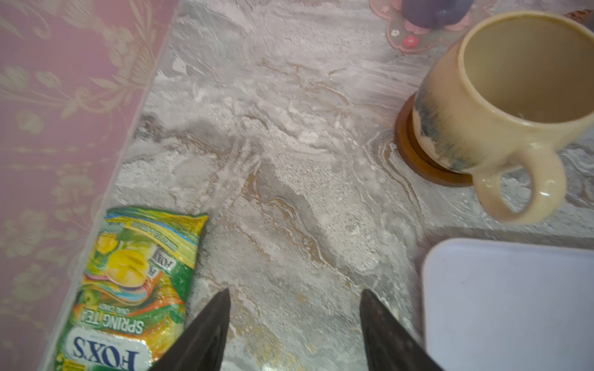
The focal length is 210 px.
What's the range from the camera to the surface at (138, 98), in meters? No need to be exact. Answer in JSON.
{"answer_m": 0.37}
Give me the depth of the surface at (535, 189). Answer in meters. No need to be exact. Answer in JSON.
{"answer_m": 0.12}
depth from camera for the surface at (130, 82)
Answer in meters. No need to be exact. Answer in JSON.
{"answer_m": 0.35}
If I'm looking through this camera, how far away is the surface at (84, 175), in meters? No need to be exact. Answer in JSON.
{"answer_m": 0.30}
Distance of the surface at (501, 343) from the lens, in meters? No need to be exact. Answer in JSON.
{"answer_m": 0.17}
Estimate depth: the surface at (314, 174). Answer in meters. No need to be exact. Answer in JSON.
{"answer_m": 0.23}
Less than 0.09 m between the lens and the surface at (418, 351)? Answer in JSON.
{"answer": true}
